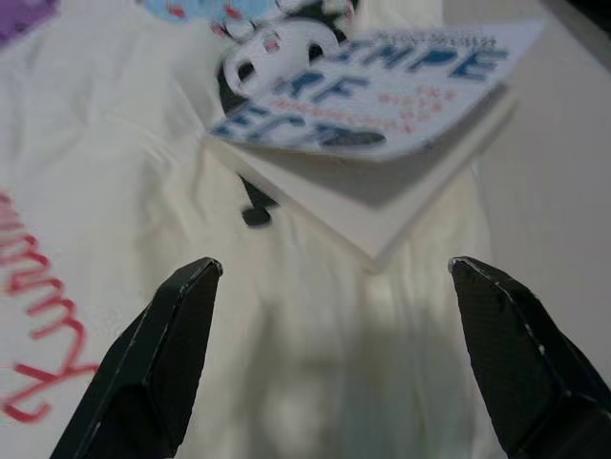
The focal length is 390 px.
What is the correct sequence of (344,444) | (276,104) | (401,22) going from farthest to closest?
(401,22), (276,104), (344,444)

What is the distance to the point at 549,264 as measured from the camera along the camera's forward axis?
237 millimetres

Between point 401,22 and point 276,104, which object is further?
point 401,22

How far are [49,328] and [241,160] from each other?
131 mm

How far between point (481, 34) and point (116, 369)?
12.44 inches

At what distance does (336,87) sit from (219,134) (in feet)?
0.29

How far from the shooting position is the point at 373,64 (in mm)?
287

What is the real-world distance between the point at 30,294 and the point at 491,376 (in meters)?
0.20

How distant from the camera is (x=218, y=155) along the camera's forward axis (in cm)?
24.7

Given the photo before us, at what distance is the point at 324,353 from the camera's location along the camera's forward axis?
6.84 inches

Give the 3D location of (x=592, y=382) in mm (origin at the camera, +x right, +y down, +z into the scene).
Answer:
(47, 25, 65)

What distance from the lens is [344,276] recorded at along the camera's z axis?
202 millimetres

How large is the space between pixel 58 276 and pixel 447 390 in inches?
7.55

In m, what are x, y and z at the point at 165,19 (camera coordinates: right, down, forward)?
(-0.115, -0.166, 0.304)

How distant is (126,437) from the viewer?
0.215 feet

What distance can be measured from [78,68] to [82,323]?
197 millimetres

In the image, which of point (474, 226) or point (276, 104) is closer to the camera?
point (474, 226)

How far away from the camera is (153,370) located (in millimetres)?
68

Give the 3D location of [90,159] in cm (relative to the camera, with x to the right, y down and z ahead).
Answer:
(-13.6, -4.4, 23.7)

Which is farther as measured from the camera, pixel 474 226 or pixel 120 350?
pixel 474 226

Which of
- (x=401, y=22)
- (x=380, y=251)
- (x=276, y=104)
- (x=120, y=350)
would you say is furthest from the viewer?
(x=401, y=22)

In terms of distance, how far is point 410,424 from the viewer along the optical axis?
0.17 metres

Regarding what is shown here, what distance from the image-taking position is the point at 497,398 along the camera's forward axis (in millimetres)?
83
